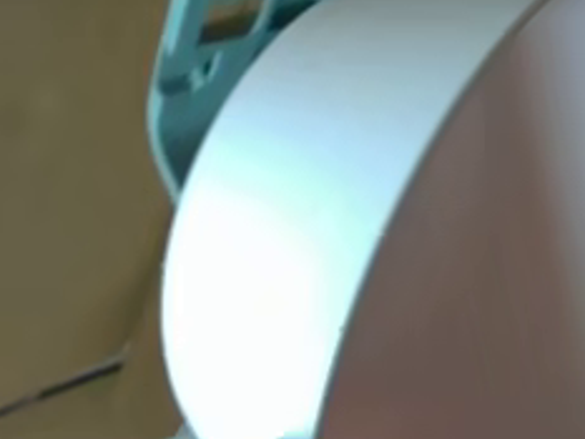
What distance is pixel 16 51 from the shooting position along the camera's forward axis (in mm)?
412

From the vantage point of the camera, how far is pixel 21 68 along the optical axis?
42.7 cm

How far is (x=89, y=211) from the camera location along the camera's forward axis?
24.34 inches

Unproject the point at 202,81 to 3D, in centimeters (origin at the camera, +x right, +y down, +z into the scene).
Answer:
(-3.8, -5.8, 34.2)

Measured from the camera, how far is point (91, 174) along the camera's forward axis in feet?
1.858

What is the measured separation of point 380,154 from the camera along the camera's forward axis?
9.1cm

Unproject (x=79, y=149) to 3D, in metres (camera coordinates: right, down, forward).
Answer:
(-0.138, -0.046, 0.527)

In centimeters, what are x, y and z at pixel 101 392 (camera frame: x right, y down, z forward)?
(-29.0, 26.3, 124.7)

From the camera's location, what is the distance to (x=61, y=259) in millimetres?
674

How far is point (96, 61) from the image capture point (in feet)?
1.483

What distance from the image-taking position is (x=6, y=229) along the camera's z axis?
0.578 metres

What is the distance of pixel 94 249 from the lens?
0.691 meters
